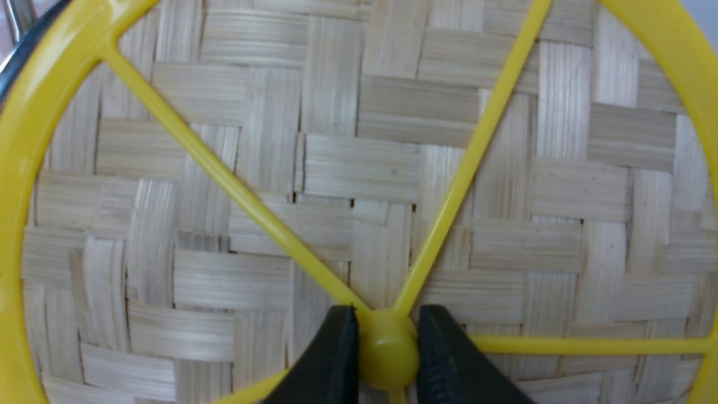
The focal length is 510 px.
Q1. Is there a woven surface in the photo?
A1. Yes, there is.

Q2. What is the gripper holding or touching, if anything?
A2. The gripper's fingers are around a rounded yellow knob.

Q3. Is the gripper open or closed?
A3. Partly open, around something

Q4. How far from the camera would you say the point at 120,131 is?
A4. Approximately 11.1 centimeters.

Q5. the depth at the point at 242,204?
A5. Approximately 10.9 centimeters.

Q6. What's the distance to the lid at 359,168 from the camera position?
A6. Approximately 11.1 centimeters.

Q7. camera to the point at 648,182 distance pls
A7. Approximately 11.4 centimeters.

